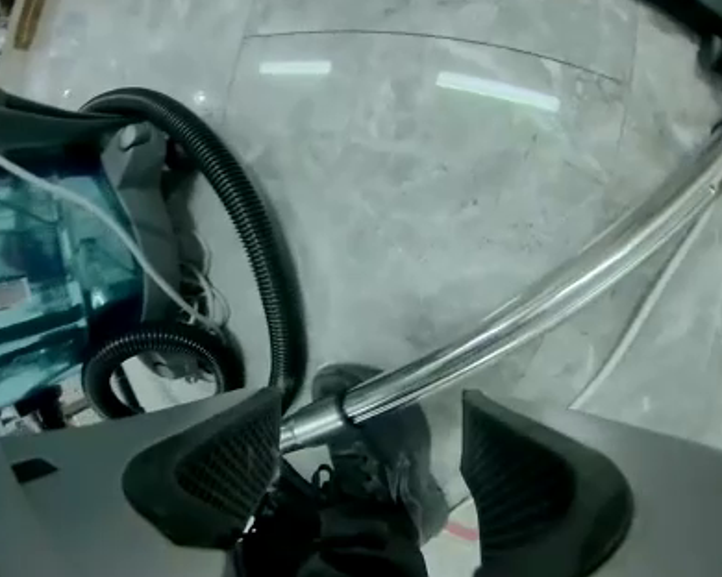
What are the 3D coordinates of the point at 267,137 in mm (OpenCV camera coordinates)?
(-100, -158, 262)

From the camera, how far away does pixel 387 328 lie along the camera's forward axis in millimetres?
260

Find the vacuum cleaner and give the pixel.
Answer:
(26, 237)

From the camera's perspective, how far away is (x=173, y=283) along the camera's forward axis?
1.064 ft

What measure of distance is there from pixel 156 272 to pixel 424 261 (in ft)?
1.008

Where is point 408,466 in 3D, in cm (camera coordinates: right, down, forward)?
(5.3, 20.4, 29.3)

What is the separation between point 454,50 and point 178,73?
0.390 m

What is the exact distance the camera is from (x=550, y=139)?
16.3cm

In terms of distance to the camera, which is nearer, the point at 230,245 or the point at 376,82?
the point at 376,82

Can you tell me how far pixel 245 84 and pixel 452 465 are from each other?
0.477 meters

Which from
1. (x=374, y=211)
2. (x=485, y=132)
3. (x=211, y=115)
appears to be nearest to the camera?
(x=485, y=132)

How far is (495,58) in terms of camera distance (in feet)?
0.525

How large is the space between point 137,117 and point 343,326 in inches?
13.32

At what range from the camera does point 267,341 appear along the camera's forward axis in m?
0.335

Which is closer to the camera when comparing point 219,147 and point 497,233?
point 497,233

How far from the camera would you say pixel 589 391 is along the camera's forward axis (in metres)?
0.194

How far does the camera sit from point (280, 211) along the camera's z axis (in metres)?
0.278

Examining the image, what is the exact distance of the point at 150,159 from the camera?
0.825 feet
